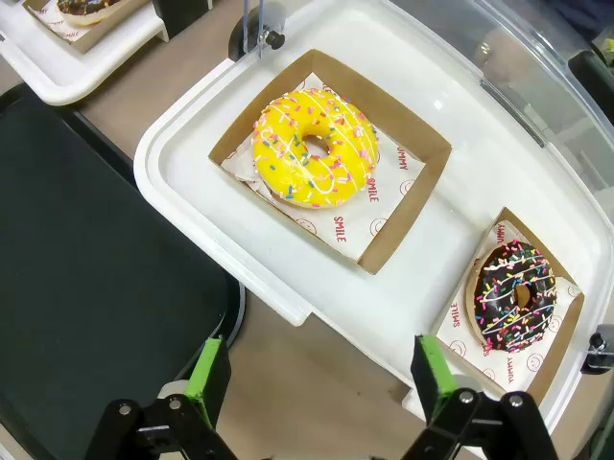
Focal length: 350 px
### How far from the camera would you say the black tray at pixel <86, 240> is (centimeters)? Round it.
It's 24 centimeters away.

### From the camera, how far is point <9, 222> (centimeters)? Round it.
The depth is 23 centimeters.

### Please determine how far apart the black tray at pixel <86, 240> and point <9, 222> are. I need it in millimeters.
Just about 94 millimeters.

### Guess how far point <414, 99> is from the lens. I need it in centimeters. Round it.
The depth is 30 centimeters.

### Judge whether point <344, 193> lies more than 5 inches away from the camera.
Yep.

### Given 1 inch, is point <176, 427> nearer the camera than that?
Nope.

